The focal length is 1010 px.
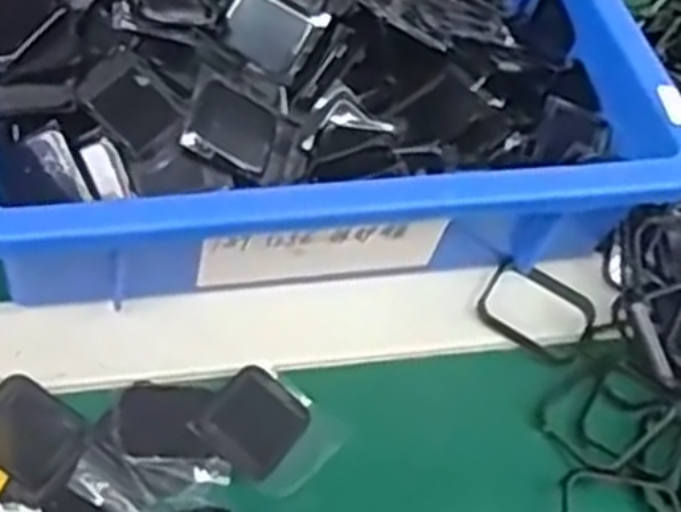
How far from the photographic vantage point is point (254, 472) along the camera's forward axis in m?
0.38

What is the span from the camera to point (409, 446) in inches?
15.80

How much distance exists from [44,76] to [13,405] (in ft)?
0.41

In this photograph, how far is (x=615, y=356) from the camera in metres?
0.44

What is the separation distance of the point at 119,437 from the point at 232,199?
99 millimetres

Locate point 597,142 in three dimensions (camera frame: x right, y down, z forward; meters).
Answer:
(0.106, -0.049, 0.440)

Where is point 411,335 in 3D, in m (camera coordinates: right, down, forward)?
(0.028, 0.032, 0.430)

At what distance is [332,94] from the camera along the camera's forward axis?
422mm

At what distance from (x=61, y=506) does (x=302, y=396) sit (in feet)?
0.33

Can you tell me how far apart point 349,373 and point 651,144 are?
15.1 centimetres

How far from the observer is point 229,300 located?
16.47 inches

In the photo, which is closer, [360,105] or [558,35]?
[360,105]

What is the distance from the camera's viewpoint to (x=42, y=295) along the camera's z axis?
39.6 centimetres

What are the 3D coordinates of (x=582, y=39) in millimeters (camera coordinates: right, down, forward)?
(107, -98, 465)

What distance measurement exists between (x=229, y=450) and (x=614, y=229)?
19.7 cm

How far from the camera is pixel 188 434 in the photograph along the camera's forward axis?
0.38m

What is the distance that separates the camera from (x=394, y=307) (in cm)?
43.4

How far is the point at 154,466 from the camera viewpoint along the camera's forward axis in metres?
0.37

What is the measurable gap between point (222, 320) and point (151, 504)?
81 mm
